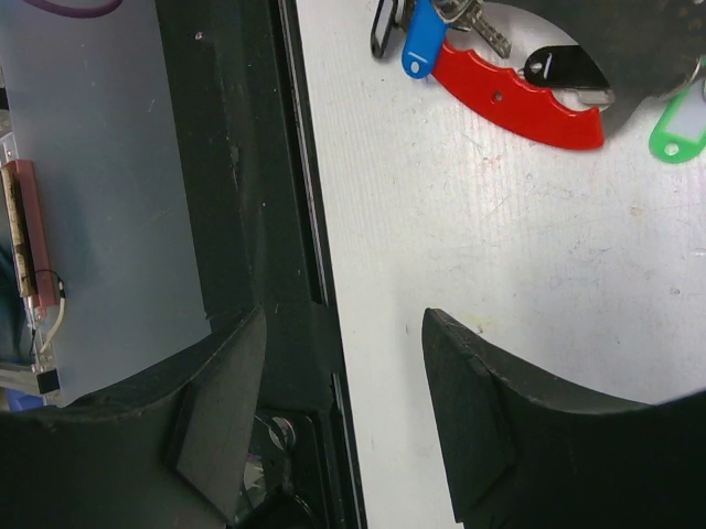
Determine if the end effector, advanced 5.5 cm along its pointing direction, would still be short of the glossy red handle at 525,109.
yes
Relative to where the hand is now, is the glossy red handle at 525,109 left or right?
right
